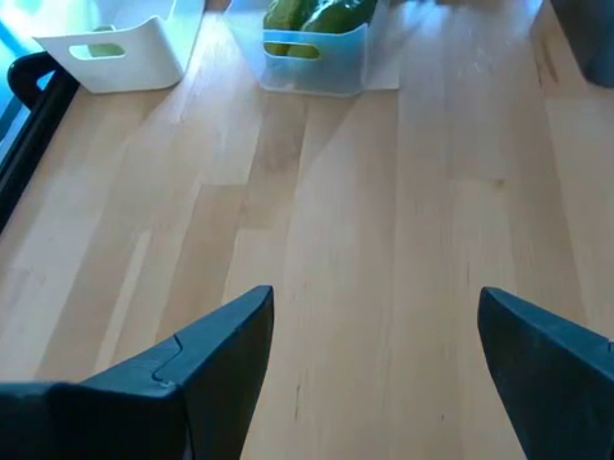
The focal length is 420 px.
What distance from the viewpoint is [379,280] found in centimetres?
33.1

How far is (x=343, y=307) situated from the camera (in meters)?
0.326

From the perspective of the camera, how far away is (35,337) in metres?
0.362

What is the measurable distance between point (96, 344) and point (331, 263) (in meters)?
0.204

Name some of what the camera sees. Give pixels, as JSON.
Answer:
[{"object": "clear basket", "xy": [314, 56]}]

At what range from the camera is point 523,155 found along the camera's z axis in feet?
1.193

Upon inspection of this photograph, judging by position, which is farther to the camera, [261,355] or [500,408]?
[500,408]

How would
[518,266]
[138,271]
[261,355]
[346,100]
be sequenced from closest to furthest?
[261,355]
[518,266]
[138,271]
[346,100]

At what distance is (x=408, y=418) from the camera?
28.0cm

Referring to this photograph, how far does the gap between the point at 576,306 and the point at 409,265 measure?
12.7cm

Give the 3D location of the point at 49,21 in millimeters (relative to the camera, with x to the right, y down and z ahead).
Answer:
(-273, -222, 459)

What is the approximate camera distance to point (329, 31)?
393 mm

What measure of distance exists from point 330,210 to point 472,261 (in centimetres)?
12.8

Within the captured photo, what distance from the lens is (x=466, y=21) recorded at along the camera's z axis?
18.14 inches

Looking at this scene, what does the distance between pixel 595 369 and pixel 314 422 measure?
260 millimetres

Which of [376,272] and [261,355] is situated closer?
[261,355]

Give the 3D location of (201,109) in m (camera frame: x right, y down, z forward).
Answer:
(-0.114, -0.132, 0.462)

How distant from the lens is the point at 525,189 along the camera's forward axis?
0.346 metres
